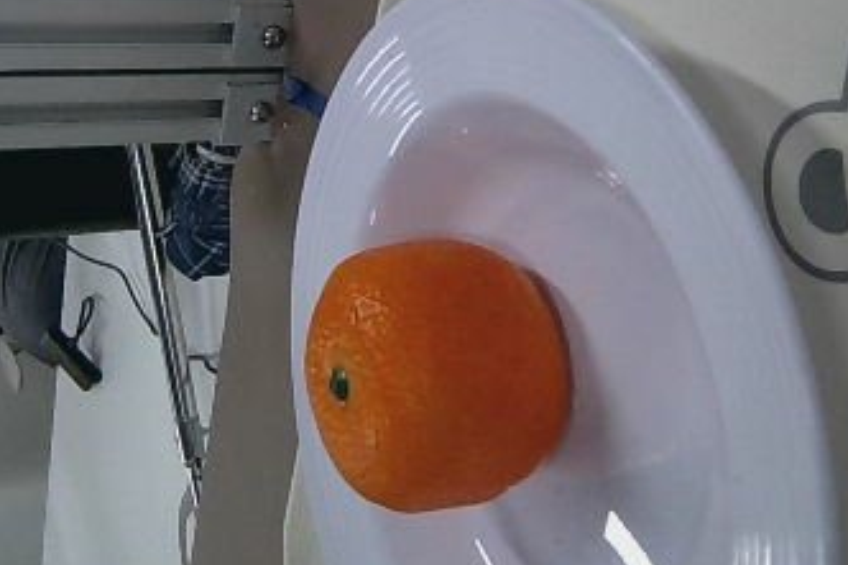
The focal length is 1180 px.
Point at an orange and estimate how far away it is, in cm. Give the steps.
Position in the image: (435, 359)
Opposite edges: (411, 241), (463, 504)
Span in the image = √((463 - 411)² + (504 - 241)²) = 268 px
Physical span ≈ 6.7 cm
Distance from the camera = focal length × physical span / span in the image = 1180 × 6.7 / 268 = 29.5 cm
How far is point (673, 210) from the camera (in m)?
0.24
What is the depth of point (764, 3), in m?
0.24
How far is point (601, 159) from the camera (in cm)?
26.8
